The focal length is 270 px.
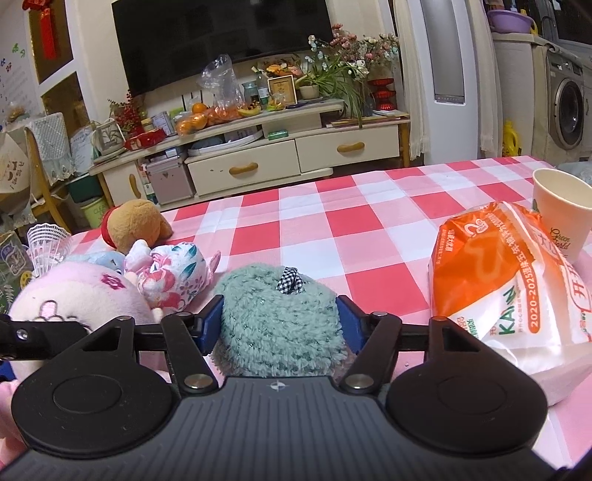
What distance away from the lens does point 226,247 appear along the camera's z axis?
0.892 feet

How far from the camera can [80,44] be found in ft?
3.55

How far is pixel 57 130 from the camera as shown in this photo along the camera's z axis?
1257 mm

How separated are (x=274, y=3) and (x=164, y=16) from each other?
580 mm

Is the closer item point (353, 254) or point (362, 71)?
point (353, 254)

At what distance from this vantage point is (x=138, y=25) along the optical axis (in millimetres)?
1001

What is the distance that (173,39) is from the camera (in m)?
1.08

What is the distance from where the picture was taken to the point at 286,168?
1351mm

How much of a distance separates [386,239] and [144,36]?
157.3cm

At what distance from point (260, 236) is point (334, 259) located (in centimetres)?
8.5

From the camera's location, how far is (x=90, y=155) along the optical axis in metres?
1.39

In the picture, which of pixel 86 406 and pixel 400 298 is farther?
pixel 400 298

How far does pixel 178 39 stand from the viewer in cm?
108.1

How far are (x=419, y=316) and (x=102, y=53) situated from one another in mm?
1983

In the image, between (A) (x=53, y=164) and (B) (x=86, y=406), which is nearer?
(B) (x=86, y=406)

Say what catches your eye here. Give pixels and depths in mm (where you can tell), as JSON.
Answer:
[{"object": "orange tissue pack", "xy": [507, 274]}, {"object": "teal fuzzy pouch", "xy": [278, 326], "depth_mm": 112}, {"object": "paper cup", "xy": [562, 215]}]

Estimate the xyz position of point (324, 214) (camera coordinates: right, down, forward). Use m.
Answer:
(0.050, -0.025, 0.287)

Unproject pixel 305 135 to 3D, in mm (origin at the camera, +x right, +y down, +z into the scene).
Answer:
(134, -495, 1272)
